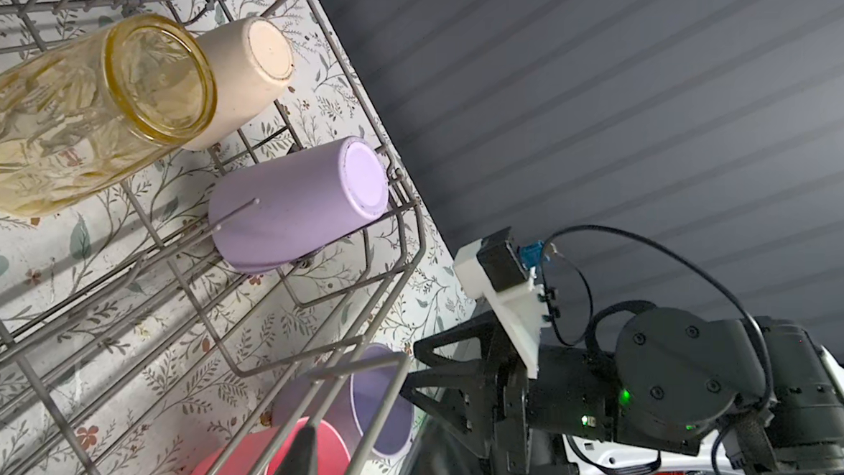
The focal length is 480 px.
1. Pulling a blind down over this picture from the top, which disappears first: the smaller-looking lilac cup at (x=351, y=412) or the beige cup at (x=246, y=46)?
the beige cup
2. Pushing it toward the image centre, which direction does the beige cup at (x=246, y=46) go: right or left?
right
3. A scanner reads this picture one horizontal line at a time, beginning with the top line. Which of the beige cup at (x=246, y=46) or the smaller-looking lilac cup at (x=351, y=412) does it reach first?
the beige cup
